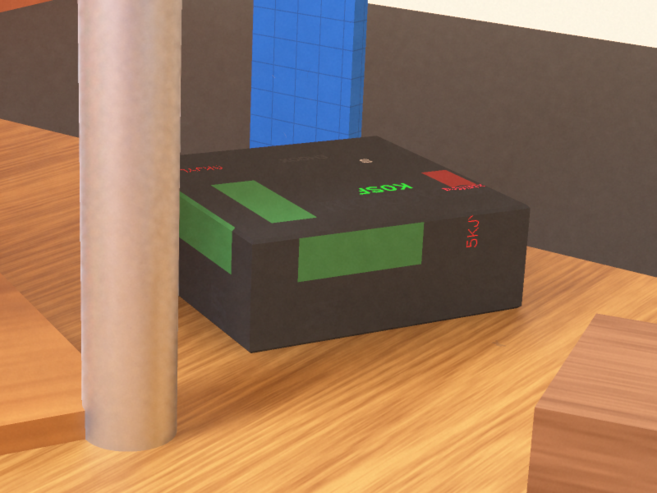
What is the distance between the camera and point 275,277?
14.07 inches

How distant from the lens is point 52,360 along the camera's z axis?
0.34 metres

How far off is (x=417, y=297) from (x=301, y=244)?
0.04 m

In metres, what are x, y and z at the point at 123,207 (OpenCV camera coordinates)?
(-0.040, -0.008, 0.293)

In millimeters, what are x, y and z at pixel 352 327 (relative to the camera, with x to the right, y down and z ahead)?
(6, 20, 373)

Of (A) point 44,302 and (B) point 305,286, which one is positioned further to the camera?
(A) point 44,302

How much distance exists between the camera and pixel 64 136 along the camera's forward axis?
21.55 inches

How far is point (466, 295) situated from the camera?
0.39 metres

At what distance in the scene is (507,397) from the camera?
13.52 inches

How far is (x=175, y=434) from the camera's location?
31.7 cm

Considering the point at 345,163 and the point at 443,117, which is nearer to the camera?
the point at 345,163

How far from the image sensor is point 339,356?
0.36 metres

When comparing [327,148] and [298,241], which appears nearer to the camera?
[298,241]

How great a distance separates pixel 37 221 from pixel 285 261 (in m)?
0.12

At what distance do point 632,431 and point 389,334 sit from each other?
0.510 ft

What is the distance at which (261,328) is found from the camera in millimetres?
360

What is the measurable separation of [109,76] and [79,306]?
114 mm
